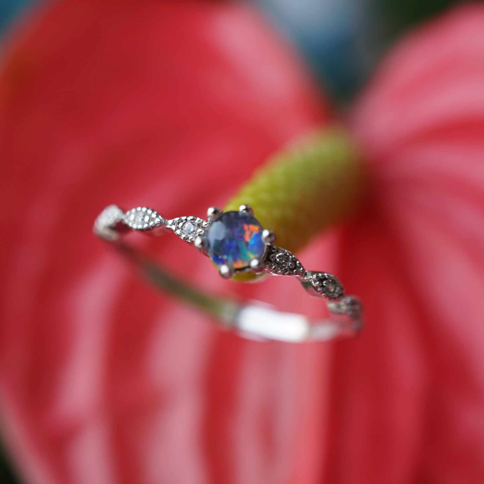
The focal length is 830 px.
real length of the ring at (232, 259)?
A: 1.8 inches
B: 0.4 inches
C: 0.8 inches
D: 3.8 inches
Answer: C
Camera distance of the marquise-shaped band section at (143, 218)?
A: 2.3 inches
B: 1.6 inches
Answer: A
